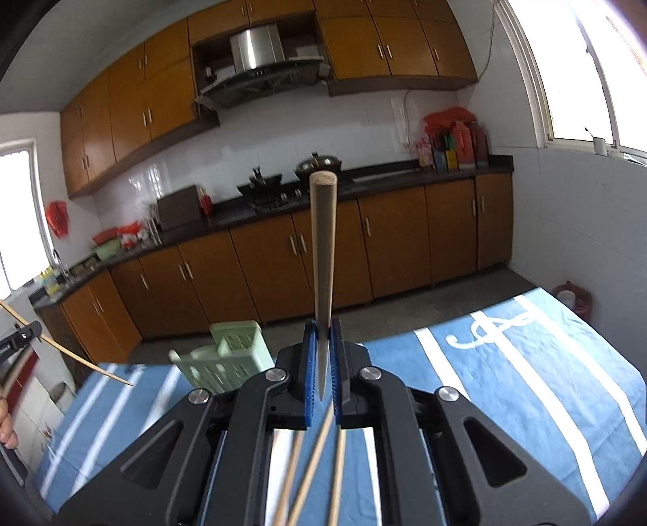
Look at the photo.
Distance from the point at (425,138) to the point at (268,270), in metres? 1.56
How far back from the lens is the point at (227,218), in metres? 1.50
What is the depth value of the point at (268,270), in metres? 1.49
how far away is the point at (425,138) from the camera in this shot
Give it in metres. 1.70
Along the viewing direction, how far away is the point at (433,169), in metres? 1.67
